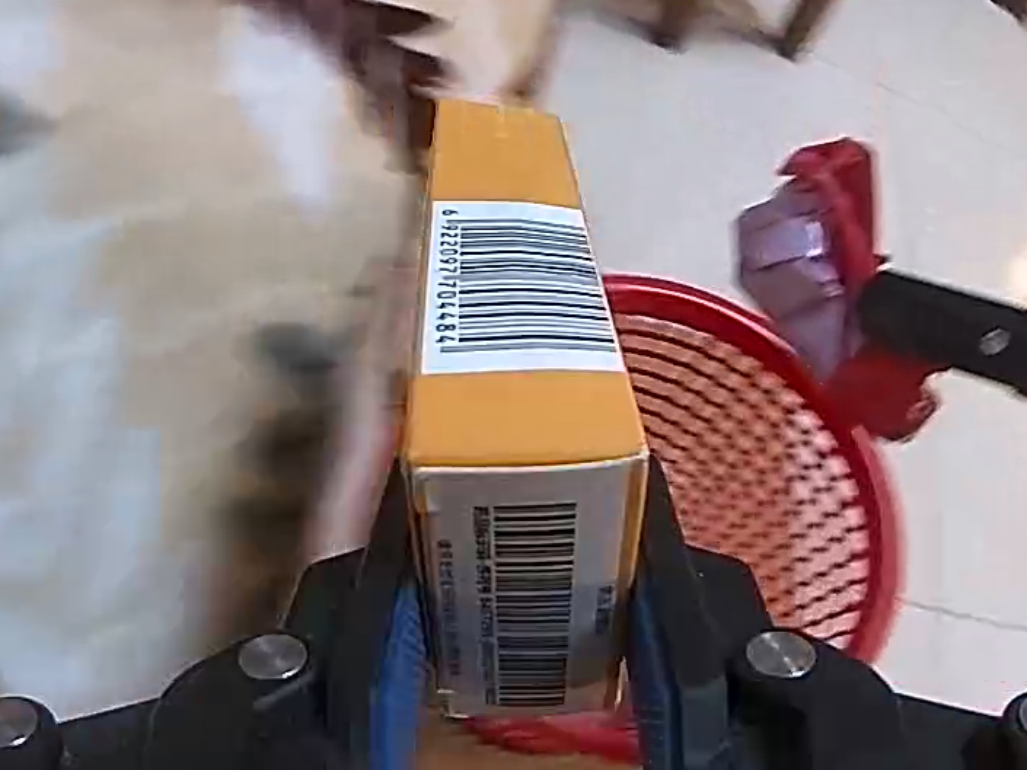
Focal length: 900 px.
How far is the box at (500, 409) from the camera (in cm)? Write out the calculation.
Actual size: about 2.4 cm
Opposite edges: (405, 404), (638, 418)
Size in pixels = sqrt((638 - 405)^2 + (418 - 404)^2) = 233 px
Depth = focal length * actual size / size in pixels = 900 * 2.4 / 233 = 9.3 cm
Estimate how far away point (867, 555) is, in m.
0.347
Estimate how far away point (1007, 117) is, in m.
1.318
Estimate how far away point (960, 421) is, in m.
0.849
